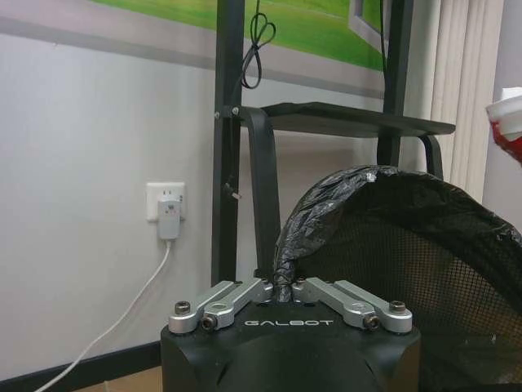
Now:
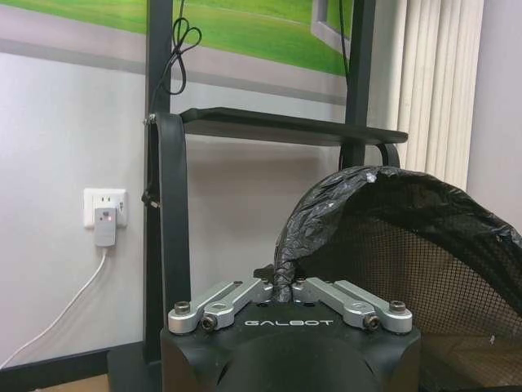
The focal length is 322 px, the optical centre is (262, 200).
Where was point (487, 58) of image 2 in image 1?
[505, 53]
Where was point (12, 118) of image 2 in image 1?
[81, 112]
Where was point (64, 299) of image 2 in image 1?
[128, 292]
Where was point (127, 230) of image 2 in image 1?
[185, 223]
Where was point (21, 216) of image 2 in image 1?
[89, 211]
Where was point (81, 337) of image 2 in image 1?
[144, 329]
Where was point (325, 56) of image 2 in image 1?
[361, 50]
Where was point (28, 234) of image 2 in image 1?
[96, 229]
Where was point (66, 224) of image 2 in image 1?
[130, 218]
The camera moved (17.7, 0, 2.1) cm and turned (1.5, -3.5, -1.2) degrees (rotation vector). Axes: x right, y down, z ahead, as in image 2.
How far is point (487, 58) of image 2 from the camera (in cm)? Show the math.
Same point in image 1: (505, 53)
Lens distortion: small
With the camera's turn undone = (505, 53) rotated by (-1.5, 3.5, 1.2) degrees = (537, 62)
Shift in x = 537 - 487 = 50 px
Pixels from centre = 537 - 262 = 275 px
Depth = (focal length × move right - pixels from centre × move ahead) / shift = (322 × 17.7 - 275 × 2.1) / 50 = (5699.4 - 577.5) / 50 = 5121.9 / 50 = 102.4 cm
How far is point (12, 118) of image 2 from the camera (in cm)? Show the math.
Same point in image 1: (81, 112)
Lens distortion: small
With the camera's turn undone = (81, 112) rotated by (-1.5, 3.5, 1.2) degrees = (109, 120)
Shift in x = 109 - 12 = 97 px
Pixels from centre = 109 - 262 = -153 px
Depth = (focal length × move right - pixels from centre × move ahead) / shift = (322 × 17.7 - (-153) × 2.1) / 97 = (5699.4 - (-321.3)) / 97 = 6020.7 / 97 = 62.1 cm
